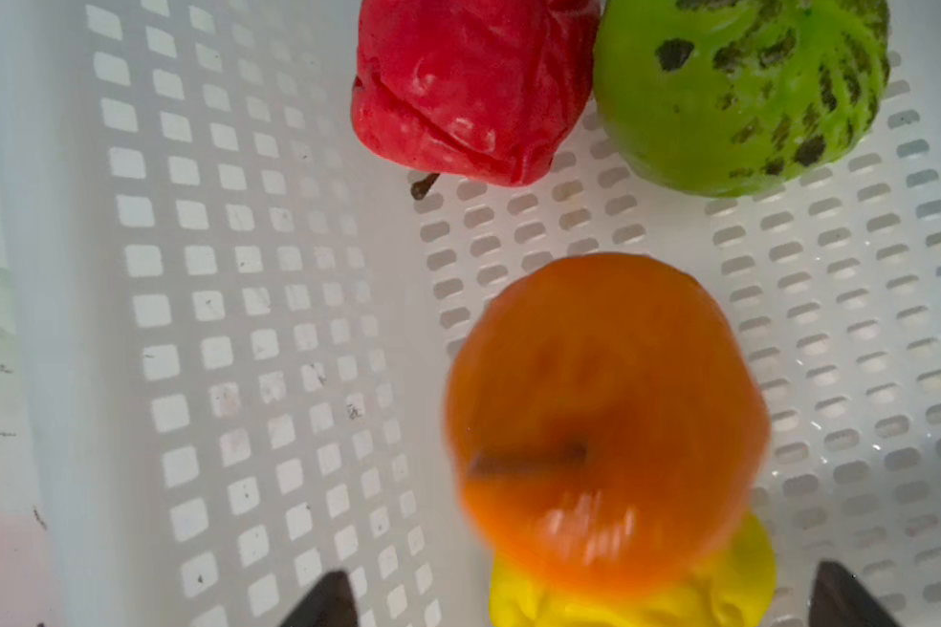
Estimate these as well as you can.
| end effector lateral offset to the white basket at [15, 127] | 110 mm to the left |
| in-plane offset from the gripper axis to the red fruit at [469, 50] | 24 mm to the left, 52 mm up |
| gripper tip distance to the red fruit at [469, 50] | 114 mm |
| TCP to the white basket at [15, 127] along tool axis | 59 mm |
